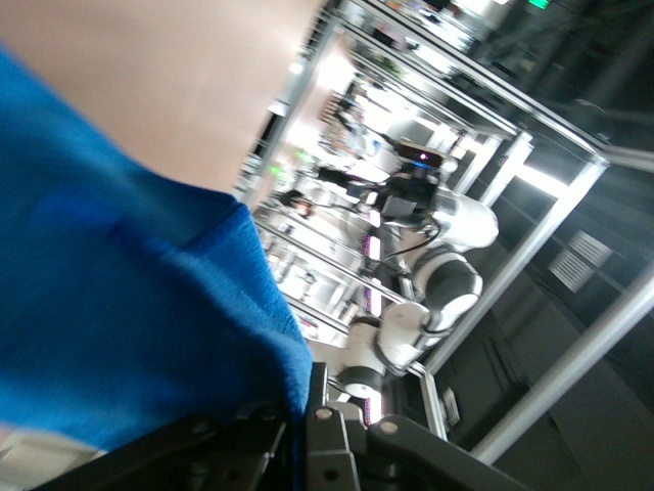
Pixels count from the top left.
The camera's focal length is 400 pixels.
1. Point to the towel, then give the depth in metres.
(123, 328), 0.187 meters
